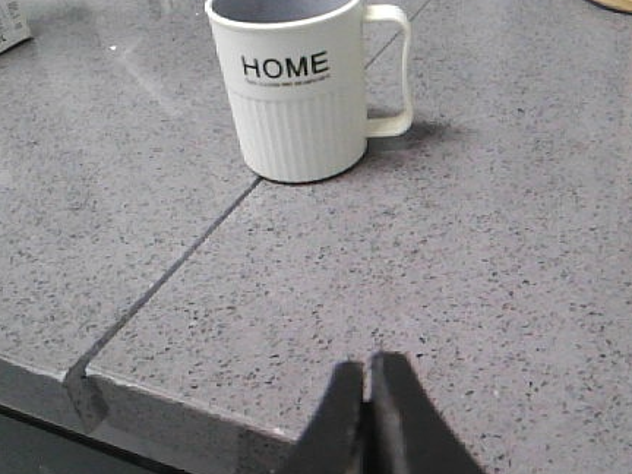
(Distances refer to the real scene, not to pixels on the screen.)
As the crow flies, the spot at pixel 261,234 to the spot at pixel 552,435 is 18.0 cm.
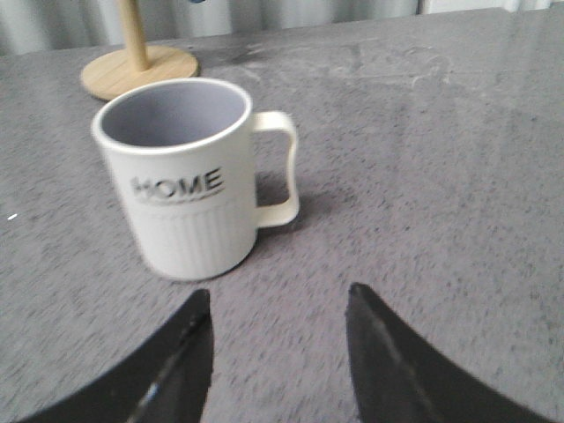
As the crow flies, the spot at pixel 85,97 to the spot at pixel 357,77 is 29.9 cm.
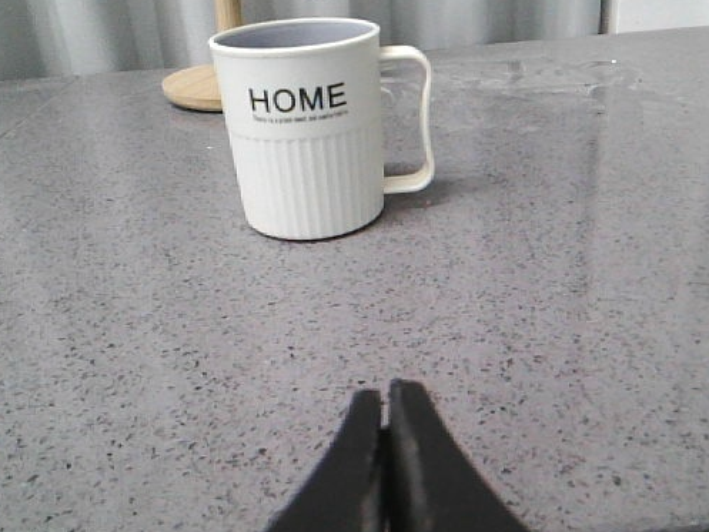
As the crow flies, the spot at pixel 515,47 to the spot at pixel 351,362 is 55.4 cm.
